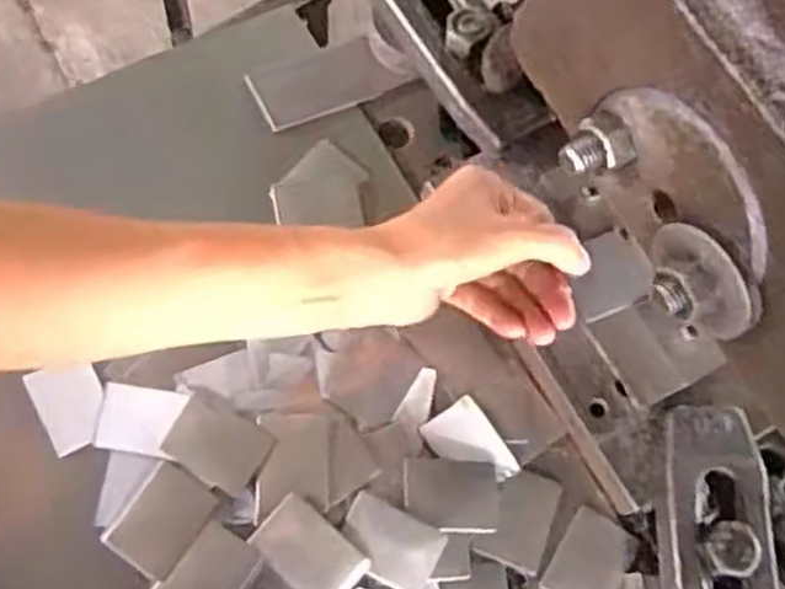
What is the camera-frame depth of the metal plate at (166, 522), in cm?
42.4
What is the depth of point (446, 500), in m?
0.434
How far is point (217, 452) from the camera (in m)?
0.433
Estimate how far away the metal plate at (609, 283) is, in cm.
41.5
